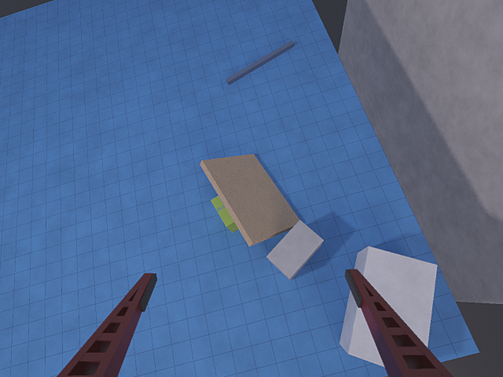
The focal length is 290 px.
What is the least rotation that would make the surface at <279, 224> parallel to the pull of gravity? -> 48°
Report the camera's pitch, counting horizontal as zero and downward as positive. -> 69°
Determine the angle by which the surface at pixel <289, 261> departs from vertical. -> 90°
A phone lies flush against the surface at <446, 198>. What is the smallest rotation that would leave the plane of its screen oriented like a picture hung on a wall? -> 0°
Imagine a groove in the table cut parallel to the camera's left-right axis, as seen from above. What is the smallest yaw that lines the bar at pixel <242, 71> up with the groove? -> 31°
